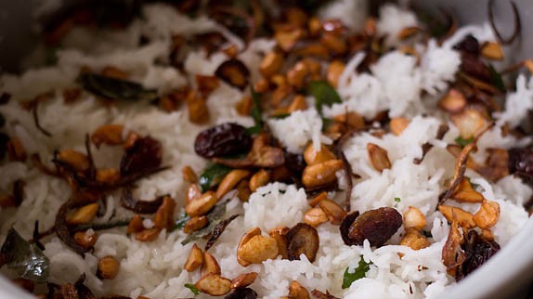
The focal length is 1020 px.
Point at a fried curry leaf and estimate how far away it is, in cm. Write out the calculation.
Location: (115, 88)
Edges: (78, 80), (157, 96)
Span in the image = √((157 − 78)² + (96 − 80)²) = 81 px
Actual span ≈ 3.1 cm
Depth = focal length × actual span ÷ span in the image = 1020 × 3.1 ÷ 81 = 39.0 cm
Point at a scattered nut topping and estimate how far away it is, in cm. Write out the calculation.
Location: (258, 250)
Edges: (238, 254), (277, 245)
Span in the image = √((277 − 238)² + (254 − 245)²) = 40 px
Actual span ≈ 1.3 cm
Depth = focal length × actual span ÷ span in the image = 1020 × 1.3 ÷ 40 = 33.1 cm
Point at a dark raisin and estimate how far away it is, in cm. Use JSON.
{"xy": [528, 170], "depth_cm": 35.7}
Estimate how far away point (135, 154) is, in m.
0.370
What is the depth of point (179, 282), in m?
0.336
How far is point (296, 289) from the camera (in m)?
0.323
